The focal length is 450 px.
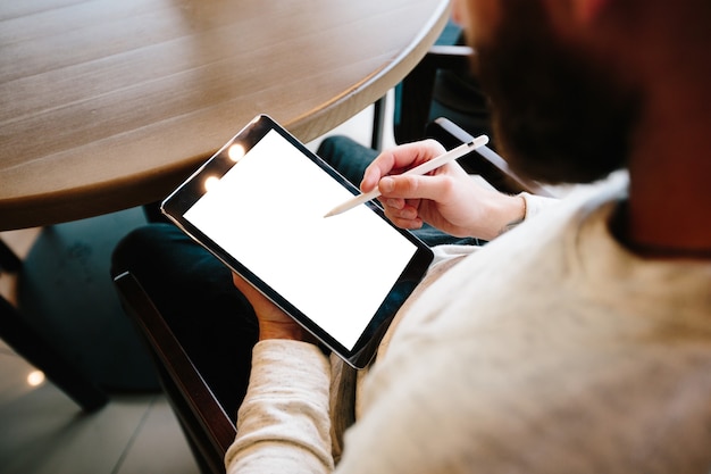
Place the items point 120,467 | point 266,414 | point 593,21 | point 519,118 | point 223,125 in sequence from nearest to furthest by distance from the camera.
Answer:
1. point 593,21
2. point 519,118
3. point 266,414
4. point 223,125
5. point 120,467

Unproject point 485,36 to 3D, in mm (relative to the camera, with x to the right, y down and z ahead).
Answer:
(80, -123, 279)

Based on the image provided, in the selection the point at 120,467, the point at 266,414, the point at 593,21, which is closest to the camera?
the point at 593,21

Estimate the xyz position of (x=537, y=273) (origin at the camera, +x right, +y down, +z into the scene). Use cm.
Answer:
(10, 2, 26)

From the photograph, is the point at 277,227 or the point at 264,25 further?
the point at 264,25

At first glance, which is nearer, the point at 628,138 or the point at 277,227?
the point at 628,138

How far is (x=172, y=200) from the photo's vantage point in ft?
1.54

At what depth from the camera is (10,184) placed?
47 centimetres

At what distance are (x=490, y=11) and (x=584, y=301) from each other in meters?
0.17

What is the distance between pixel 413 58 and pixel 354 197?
23 cm

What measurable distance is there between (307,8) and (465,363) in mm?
613

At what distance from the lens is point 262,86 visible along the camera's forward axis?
1.88ft

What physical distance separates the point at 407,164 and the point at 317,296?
0.71 feet

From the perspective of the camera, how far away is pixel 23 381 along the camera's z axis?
104 cm

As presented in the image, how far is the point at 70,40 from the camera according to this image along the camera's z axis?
2.06 feet

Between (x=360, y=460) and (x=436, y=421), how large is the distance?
5 cm

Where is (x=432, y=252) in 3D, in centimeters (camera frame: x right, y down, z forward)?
(10, 2, 60)

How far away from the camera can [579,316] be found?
0.24 metres

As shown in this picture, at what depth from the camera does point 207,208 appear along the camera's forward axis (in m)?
0.50

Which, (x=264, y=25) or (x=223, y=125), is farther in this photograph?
(x=264, y=25)

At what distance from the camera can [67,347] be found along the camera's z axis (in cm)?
110

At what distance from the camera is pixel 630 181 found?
0.25m

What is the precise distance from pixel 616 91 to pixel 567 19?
46 mm
